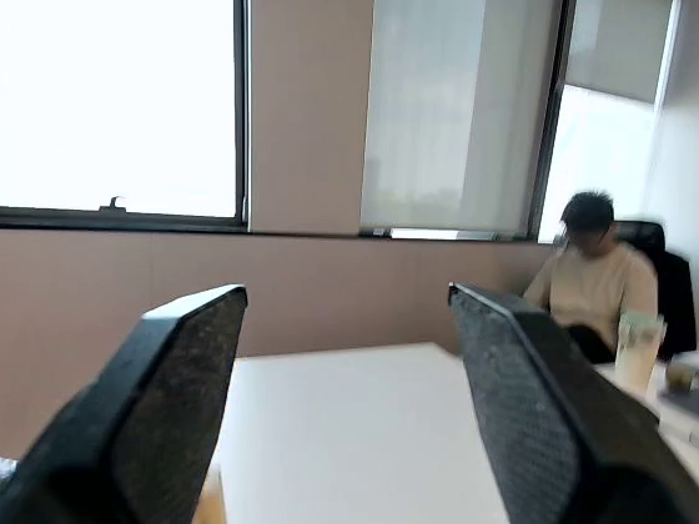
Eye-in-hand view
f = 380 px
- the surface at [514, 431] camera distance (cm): 7
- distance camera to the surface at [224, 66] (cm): 126
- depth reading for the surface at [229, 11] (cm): 123
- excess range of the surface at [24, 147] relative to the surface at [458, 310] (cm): 102
